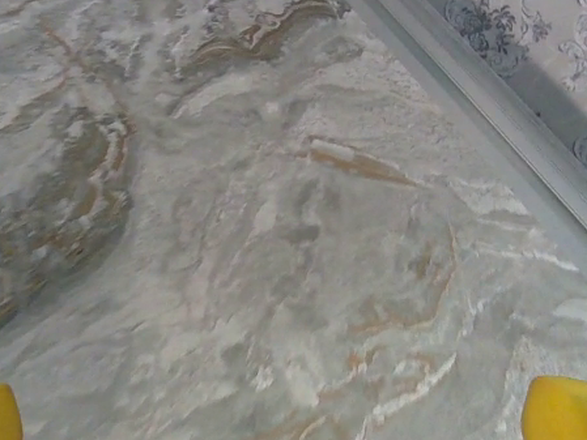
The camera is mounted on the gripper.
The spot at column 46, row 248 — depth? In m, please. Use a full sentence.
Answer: The range from the camera to the spot at column 46, row 248 is 0.196 meters.
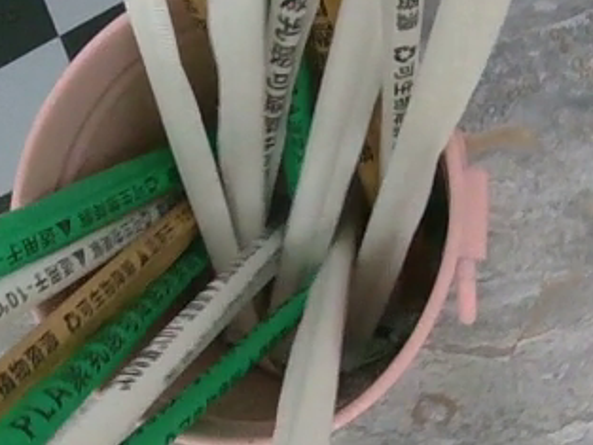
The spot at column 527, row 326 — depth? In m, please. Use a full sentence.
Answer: The range from the camera to the spot at column 527, row 326 is 0.244 meters.
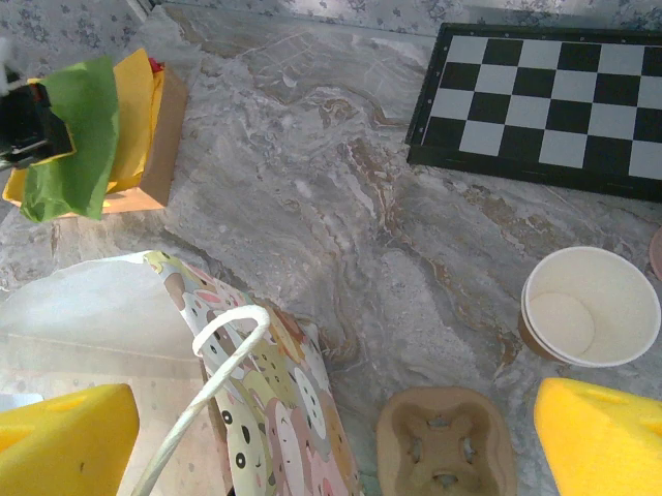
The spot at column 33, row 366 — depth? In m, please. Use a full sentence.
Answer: The range from the camera to the spot at column 33, row 366 is 0.236 meters.
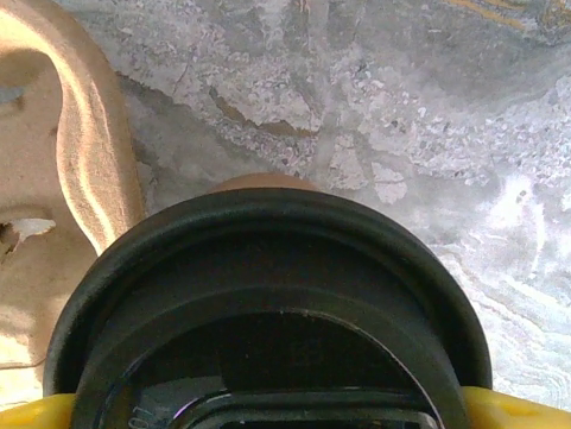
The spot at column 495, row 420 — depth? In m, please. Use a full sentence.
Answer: The range from the camera to the spot at column 495, row 420 is 0.075 meters.
